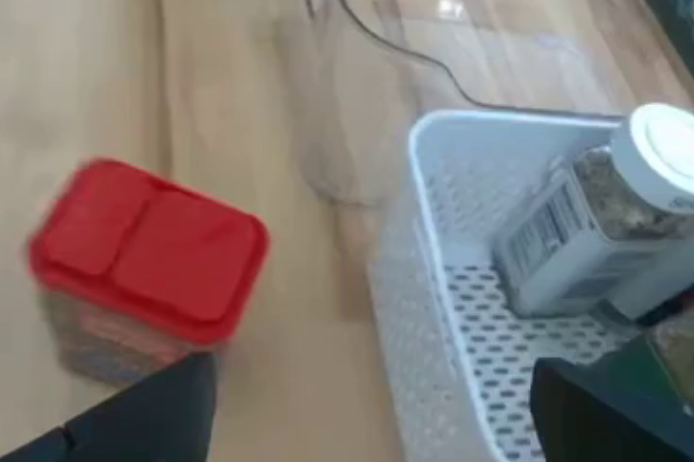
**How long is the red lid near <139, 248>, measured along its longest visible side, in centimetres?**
approximately 6 cm

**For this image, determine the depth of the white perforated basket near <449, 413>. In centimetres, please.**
approximately 20 cm

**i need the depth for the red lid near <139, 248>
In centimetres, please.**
approximately 18 cm

